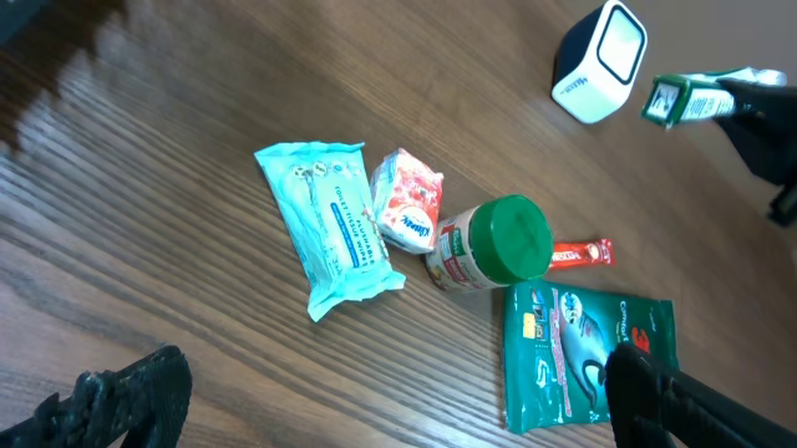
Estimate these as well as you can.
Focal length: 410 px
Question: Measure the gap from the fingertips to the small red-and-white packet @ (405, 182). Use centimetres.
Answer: ~23.3 centimetres

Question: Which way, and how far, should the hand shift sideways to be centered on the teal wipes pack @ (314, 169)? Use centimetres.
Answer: 6.0 centimetres to the left

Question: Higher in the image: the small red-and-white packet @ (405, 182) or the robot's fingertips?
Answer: The small red-and-white packet @ (405, 182)

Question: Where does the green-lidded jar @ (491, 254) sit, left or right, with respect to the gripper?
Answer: Right

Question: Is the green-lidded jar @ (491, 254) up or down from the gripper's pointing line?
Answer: Down

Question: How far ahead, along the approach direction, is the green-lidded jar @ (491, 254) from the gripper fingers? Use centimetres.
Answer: ~17.7 centimetres

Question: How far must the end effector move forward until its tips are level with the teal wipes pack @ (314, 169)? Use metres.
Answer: ~0.202 metres

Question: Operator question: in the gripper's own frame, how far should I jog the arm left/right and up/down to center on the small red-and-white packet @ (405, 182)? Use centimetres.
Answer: 0.5 centimetres to the right; 3.8 centimetres down

